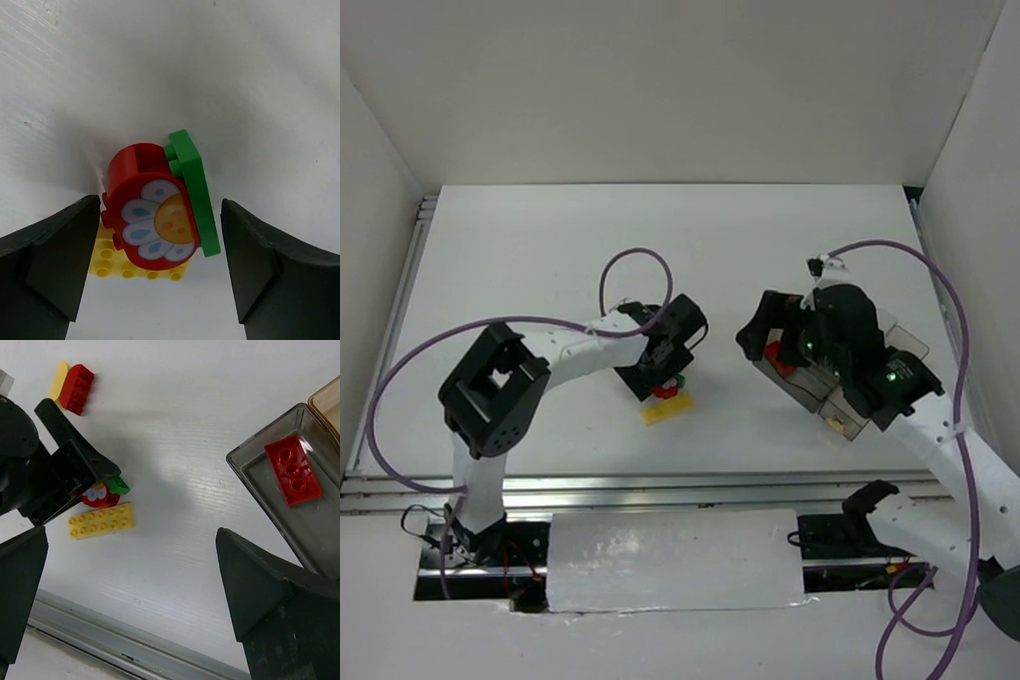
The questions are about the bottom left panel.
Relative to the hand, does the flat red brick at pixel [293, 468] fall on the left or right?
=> Right.
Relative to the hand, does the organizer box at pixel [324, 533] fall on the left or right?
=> Right.
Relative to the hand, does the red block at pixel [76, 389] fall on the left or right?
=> Left.
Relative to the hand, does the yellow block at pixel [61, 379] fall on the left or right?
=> Left.
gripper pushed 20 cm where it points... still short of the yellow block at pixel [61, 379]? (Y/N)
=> Y.
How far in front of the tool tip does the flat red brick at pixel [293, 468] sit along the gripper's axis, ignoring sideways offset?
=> Roughly 124 mm.
